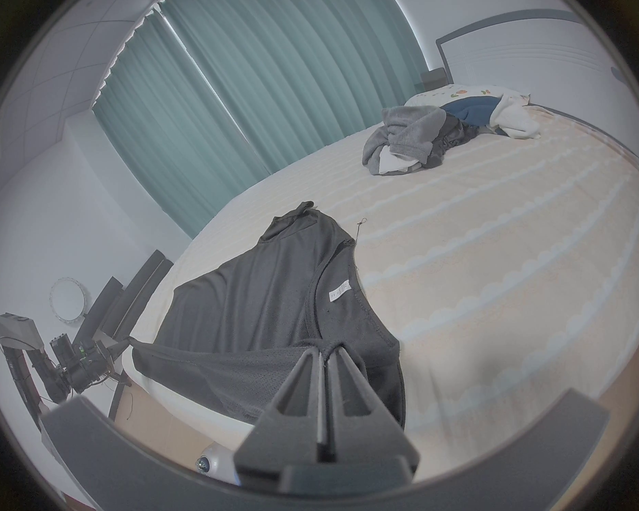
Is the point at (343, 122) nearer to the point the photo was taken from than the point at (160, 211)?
Yes.
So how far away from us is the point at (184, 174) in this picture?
162.8 centimetres.
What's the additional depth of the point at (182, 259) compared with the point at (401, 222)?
60.8 centimetres.
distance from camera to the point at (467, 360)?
10.5 centimetres.
